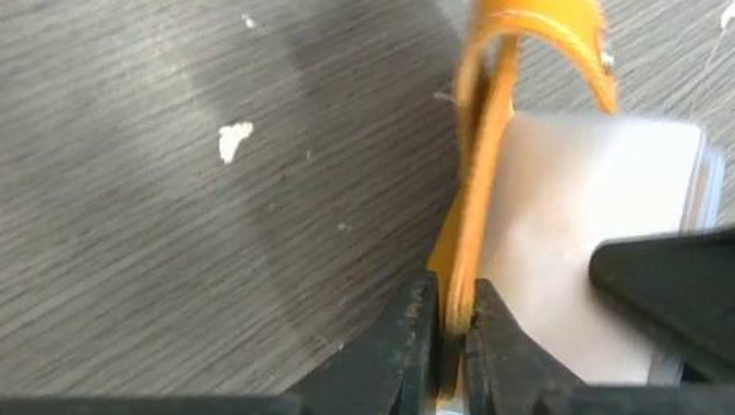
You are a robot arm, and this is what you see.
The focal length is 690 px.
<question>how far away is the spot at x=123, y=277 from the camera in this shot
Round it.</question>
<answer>0.15 meters.</answer>
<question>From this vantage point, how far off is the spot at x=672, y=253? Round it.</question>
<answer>0.15 meters.</answer>
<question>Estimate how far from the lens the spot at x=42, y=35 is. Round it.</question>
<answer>0.14 meters.</answer>
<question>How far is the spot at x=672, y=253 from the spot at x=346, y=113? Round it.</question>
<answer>0.09 meters.</answer>
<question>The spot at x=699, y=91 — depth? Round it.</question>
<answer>0.27 meters.</answer>
